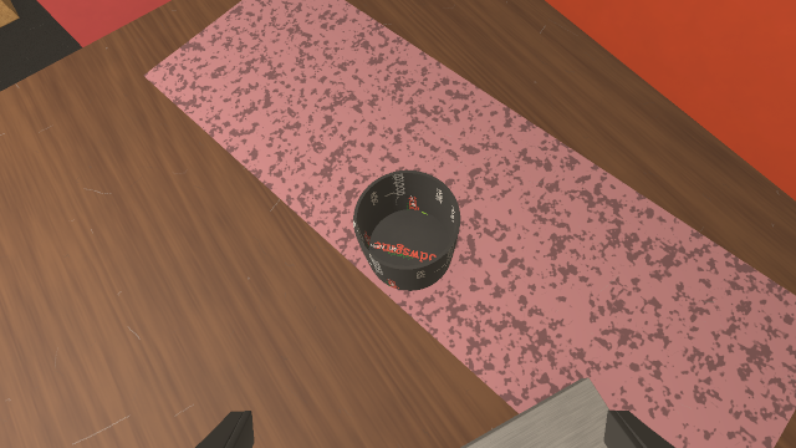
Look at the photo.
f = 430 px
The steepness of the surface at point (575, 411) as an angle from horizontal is 0 degrees.
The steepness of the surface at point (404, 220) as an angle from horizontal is 0 degrees.
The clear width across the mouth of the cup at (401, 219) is 7.7 centimeters.
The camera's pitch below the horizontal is 68 degrees.
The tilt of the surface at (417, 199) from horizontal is 89 degrees.
